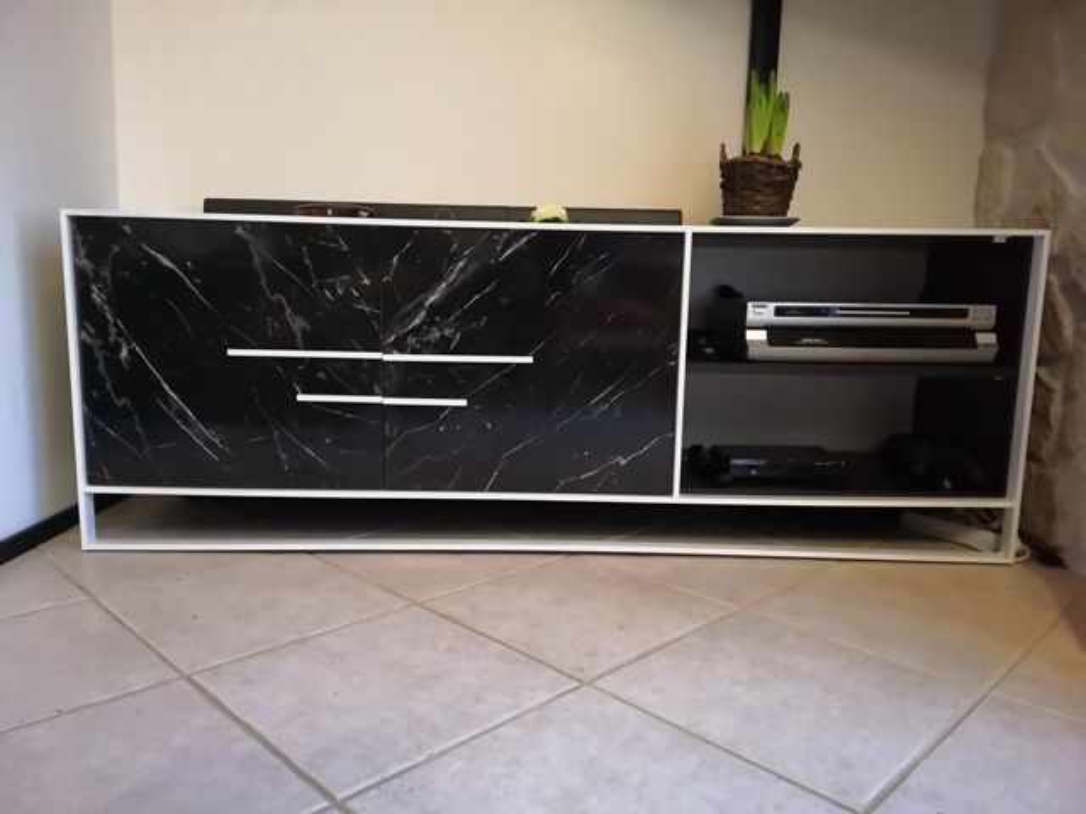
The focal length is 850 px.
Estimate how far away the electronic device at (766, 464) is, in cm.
162.9
